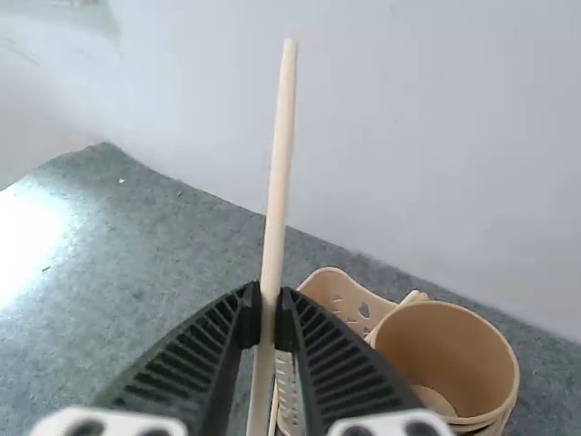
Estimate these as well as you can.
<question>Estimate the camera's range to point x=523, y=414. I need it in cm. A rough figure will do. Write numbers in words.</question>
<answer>Thirty-seven centimetres.</answer>
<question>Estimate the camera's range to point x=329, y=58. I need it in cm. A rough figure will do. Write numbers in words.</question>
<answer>Thirty-nine centimetres.</answer>
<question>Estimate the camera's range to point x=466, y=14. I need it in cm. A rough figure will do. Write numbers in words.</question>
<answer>Thirty-one centimetres.</answer>
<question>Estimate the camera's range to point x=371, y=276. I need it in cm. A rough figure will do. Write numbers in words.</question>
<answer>Fifty centimetres.</answer>
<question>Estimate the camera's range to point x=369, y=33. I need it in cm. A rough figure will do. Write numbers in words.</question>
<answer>Thirty-six centimetres.</answer>
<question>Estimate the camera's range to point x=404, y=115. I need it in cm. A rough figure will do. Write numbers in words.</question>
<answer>Thirty-eight centimetres.</answer>
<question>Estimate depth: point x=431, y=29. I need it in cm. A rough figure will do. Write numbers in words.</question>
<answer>Thirty-three centimetres.</answer>
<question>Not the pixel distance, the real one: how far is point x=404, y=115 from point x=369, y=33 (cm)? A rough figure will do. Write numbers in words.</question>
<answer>Eight centimetres.</answer>
